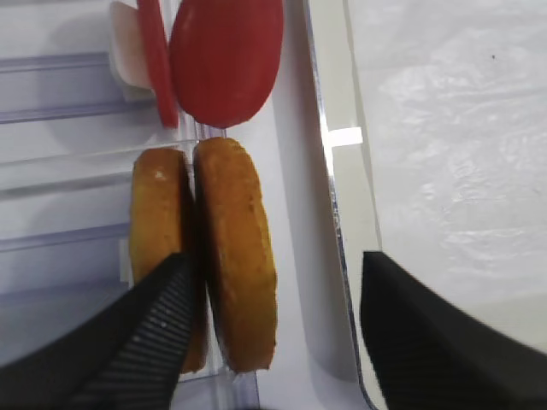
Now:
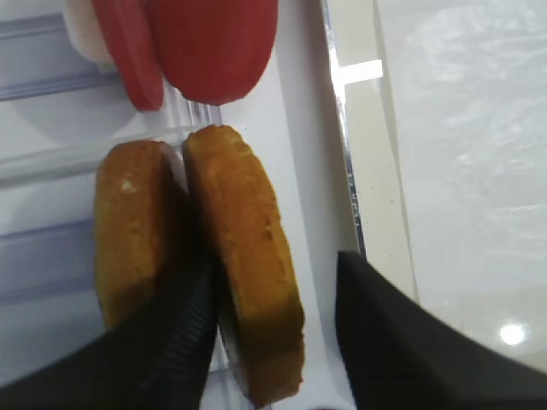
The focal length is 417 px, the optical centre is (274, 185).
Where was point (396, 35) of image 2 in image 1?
[370, 85]
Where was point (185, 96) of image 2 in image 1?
[197, 120]
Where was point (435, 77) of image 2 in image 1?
[402, 119]
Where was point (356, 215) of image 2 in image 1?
[337, 227]
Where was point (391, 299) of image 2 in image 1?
on the gripper
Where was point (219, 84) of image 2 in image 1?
[228, 108]
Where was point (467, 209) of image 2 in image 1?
[431, 231]
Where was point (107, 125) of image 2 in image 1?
[128, 145]
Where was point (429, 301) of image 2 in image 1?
hidden
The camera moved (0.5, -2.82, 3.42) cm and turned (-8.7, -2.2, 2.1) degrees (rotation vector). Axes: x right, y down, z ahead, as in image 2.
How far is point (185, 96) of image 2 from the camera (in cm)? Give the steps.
In image 1: (197, 120)
Lens distortion: small
Without the rotation = (197, 120) rotated by (8.7, 2.2, -2.1) degrees = (207, 56)
Parallax in y = 56 − 96 = -40 px
Pixels from centre = 56 − 185 = -129 px
Depth = (focal length × move down − pixels from centre × move ahead) / parallax = (417 × (-2.82) − (-129) × 3.42) / (-40) = (-1175.94 − (-441.18)) / (-40) = -734.76 / (-40) = 18.4 cm
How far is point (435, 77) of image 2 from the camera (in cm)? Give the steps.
In image 1: (402, 119)
Lens distortion: small
Without the rotation = (402, 119) rotated by (8.7, 2.2, -2.1) degrees = (421, 45)
Parallax in y = 45 − 77 = -32 px
Pixels from centre = 45 − 185 = -140 px
Depth = (focal length × move down − pixels from centre × move ahead) / parallax = (417 × (-2.82) − (-140) × 3.42) / (-32) = (-1175.94 − (-478.8)) / (-32) = -697.14 / (-32) = 21.8 cm
